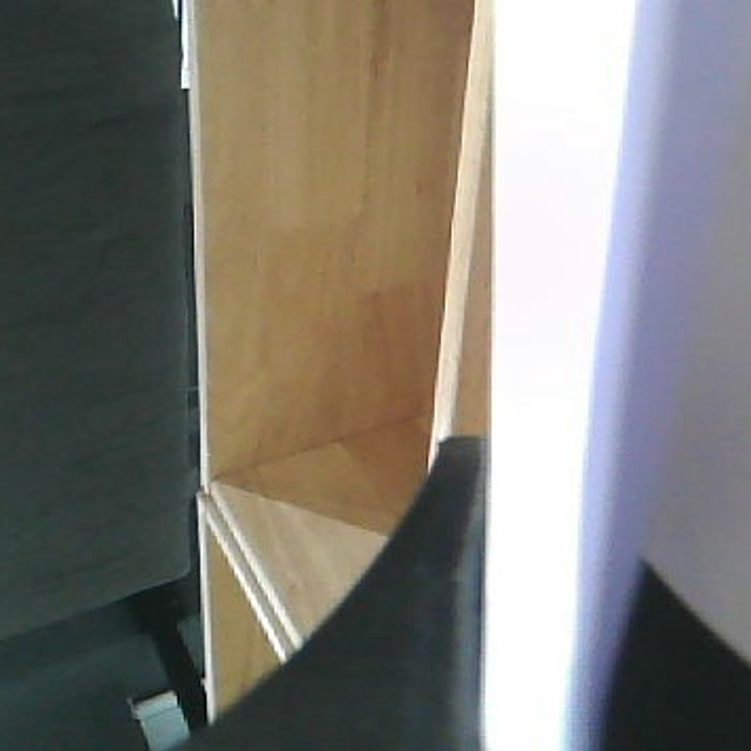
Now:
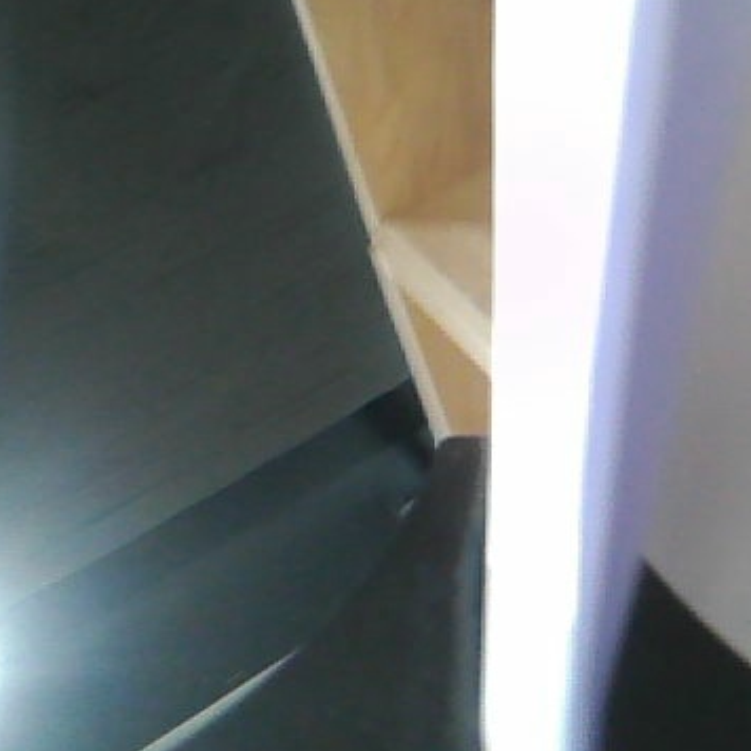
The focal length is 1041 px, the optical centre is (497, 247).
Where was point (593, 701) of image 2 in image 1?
on the gripper
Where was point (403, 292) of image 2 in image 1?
[213, 542]
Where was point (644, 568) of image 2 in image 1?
on the gripper
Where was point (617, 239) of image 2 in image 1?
moved
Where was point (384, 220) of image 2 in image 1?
[217, 478]
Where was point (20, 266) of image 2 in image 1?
out of view
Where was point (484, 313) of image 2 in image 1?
[290, 613]
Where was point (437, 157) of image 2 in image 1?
[284, 427]
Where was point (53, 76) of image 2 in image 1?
out of view
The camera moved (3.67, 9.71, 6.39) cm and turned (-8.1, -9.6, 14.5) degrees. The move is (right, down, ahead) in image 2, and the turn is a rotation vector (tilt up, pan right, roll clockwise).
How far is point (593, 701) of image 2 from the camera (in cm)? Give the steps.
Same point in image 1: it moves with the camera, so can't triangulate
Estimated depth ≈ 6.9 cm
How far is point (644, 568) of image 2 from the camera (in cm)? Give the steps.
Same point in image 1: it moves with the camera, so can't triangulate
Estimated depth ≈ 8.6 cm
